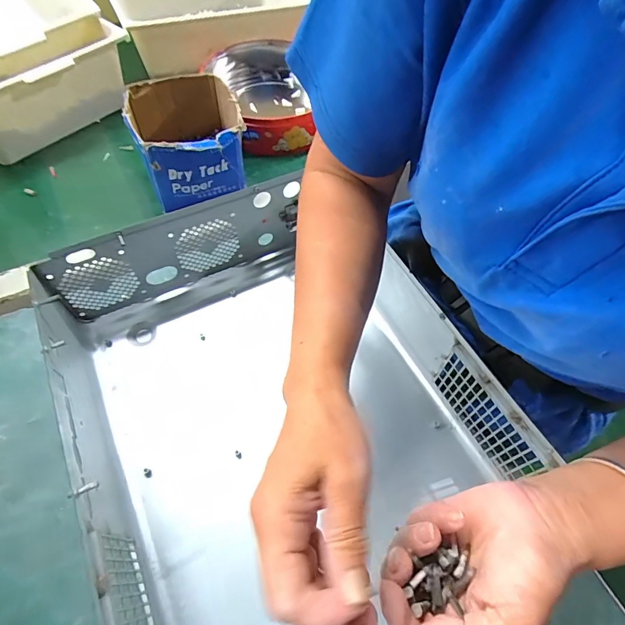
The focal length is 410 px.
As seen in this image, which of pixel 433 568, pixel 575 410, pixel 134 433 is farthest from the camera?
pixel 134 433

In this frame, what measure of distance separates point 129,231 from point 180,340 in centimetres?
13.3

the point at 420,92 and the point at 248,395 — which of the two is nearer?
the point at 420,92

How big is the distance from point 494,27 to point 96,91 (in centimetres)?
69.3

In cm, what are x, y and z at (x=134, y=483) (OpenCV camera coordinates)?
(-16.6, 16.0, 37.8)

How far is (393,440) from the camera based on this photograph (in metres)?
0.407

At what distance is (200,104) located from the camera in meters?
0.631

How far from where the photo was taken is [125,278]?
461mm

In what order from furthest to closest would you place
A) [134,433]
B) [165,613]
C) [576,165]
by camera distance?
[134,433] → [165,613] → [576,165]

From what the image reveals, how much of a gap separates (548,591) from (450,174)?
216 mm

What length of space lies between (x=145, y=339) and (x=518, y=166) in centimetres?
41.7

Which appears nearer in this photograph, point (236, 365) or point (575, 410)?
point (575, 410)

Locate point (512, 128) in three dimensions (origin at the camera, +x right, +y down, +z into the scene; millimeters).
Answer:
(91, -84, 185)

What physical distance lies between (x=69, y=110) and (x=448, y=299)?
2.174ft

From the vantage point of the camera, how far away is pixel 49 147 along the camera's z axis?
64.9 cm

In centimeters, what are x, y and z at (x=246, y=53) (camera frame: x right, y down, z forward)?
(-12.6, -49.6, 77.6)

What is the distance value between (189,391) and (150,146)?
0.975 ft

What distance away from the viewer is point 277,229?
0.520 metres

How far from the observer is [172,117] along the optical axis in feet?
2.061

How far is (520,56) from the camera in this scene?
0.566 ft

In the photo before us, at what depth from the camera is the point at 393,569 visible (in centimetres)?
22.0

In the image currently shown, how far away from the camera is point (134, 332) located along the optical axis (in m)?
0.473

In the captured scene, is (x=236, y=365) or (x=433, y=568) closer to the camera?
(x=433, y=568)
